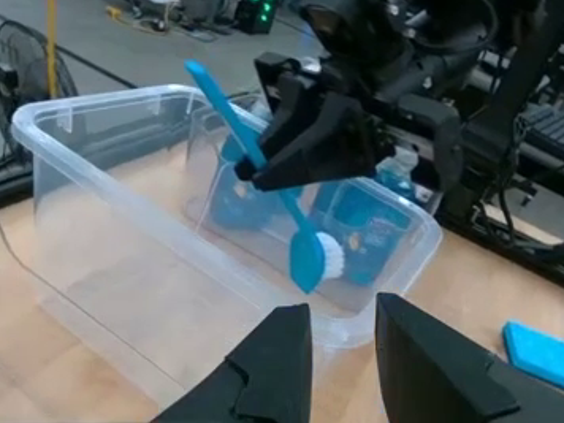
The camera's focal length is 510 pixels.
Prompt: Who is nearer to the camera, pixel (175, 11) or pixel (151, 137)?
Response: pixel (151, 137)

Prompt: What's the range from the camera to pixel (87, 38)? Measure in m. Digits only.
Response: 3.61

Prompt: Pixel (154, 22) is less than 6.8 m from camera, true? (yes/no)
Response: Yes.

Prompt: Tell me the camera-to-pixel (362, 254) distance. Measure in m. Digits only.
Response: 0.43

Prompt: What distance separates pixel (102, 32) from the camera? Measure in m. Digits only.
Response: 3.82

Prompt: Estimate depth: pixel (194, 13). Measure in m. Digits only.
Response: 4.79

